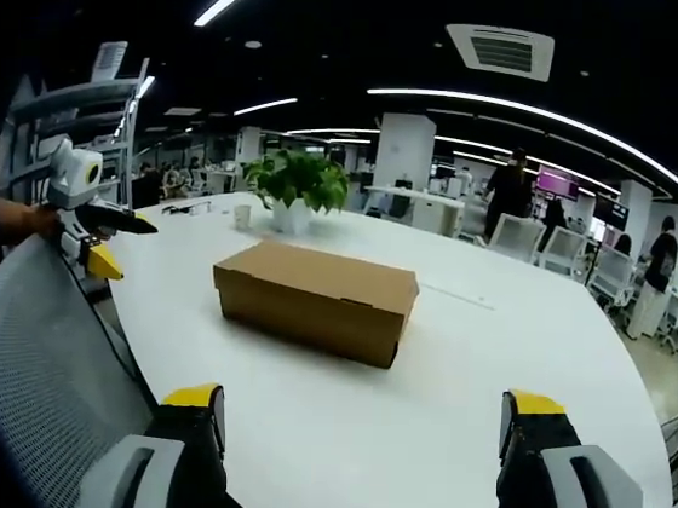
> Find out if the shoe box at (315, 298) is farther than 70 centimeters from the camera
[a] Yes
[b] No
b
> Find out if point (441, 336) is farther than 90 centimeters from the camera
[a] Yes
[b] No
b
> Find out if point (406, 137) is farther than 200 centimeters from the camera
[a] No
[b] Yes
b
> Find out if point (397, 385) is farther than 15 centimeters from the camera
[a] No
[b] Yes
b
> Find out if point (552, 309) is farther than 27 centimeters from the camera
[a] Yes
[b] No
a
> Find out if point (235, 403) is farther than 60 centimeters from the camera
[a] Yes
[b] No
b
